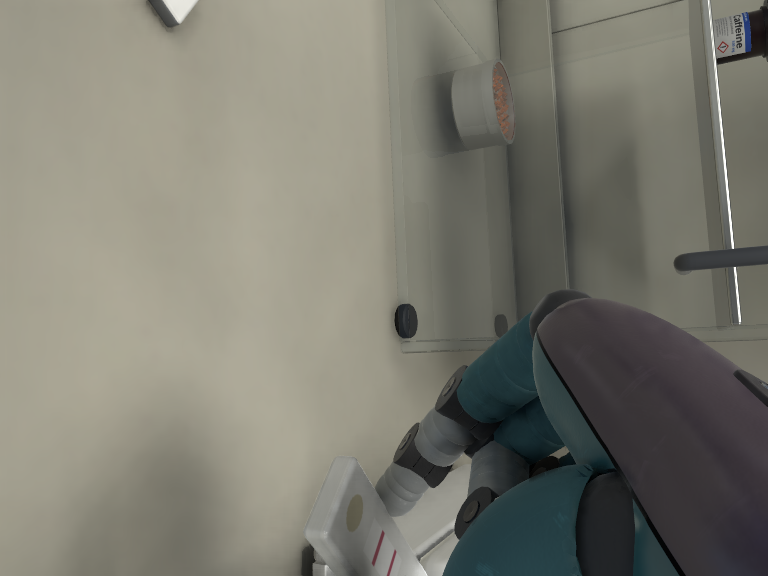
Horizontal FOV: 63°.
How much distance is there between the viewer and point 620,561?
0.086m

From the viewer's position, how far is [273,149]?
31.4 centimetres

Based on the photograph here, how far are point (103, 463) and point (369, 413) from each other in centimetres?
19.2

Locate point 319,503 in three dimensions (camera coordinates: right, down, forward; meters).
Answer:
(-0.017, 0.058, 0.167)

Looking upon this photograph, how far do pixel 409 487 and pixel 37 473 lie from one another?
0.113m

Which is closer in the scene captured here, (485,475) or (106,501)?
(485,475)

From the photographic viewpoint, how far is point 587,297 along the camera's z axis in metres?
0.140

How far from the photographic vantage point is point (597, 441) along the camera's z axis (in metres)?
0.099

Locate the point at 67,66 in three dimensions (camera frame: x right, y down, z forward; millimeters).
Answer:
(-107, -75, 211)

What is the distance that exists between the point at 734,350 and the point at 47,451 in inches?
25.21

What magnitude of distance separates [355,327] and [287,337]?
0.070 m

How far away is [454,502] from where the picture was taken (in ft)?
1.227

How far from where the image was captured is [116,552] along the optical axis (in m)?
0.213

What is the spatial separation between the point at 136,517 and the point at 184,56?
0.183 meters

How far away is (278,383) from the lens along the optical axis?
0.302 meters

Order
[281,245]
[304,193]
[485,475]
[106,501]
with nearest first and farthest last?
1. [485,475]
2. [106,501]
3. [281,245]
4. [304,193]

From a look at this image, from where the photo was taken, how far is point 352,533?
17.0cm

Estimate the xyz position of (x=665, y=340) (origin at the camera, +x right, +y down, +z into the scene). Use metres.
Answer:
(0.050, 0.009, 0.110)

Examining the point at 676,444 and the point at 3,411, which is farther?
the point at 3,411

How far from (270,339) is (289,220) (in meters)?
0.064

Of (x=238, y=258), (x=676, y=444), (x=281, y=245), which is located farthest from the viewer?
(x=281, y=245)

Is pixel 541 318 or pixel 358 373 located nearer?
pixel 541 318

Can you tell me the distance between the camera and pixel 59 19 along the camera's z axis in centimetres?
21.0
